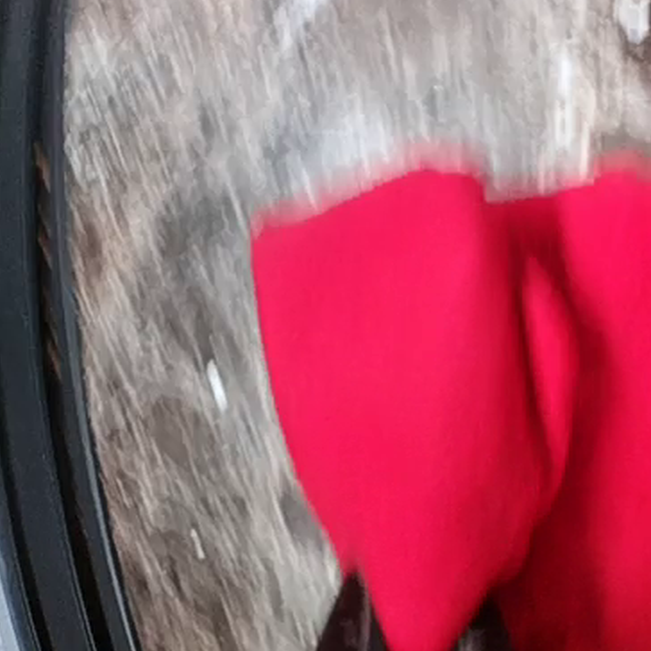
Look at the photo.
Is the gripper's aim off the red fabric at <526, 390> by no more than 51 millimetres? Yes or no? yes
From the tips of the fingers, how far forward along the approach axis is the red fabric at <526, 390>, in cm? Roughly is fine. 1 centimetre
